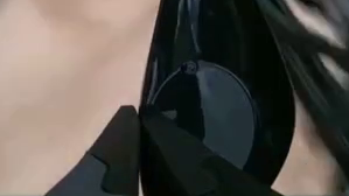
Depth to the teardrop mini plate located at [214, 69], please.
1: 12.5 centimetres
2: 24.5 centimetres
1
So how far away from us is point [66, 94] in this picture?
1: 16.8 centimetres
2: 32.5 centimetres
2
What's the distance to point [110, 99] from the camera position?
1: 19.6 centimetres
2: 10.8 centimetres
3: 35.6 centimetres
3
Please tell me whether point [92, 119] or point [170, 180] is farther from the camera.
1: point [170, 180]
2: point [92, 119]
2
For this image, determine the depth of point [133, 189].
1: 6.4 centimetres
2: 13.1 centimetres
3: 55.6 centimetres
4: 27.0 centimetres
1
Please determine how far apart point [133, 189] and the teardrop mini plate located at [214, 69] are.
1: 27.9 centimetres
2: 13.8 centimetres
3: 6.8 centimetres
3
